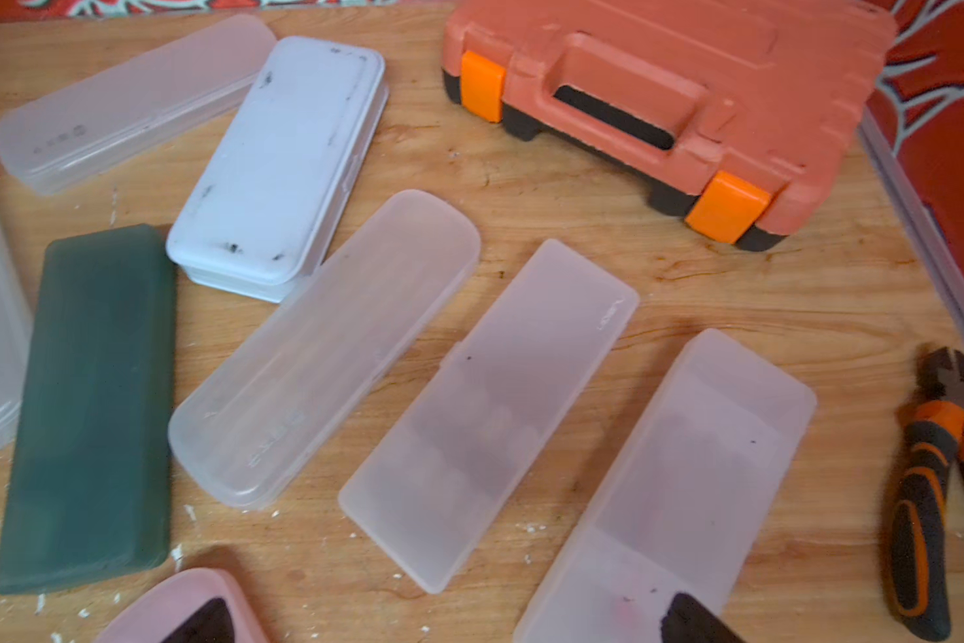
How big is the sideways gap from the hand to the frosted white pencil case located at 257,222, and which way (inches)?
left by 5.0 in

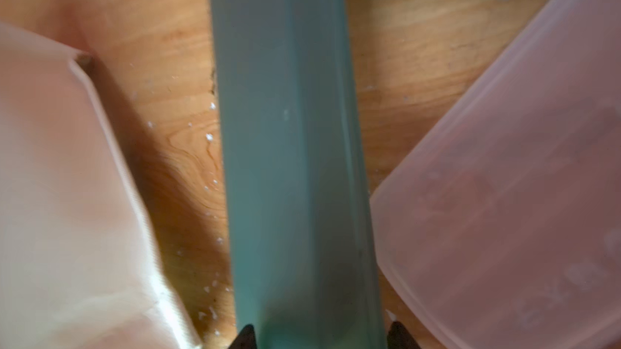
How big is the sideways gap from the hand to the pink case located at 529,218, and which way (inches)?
right by 2.8 in

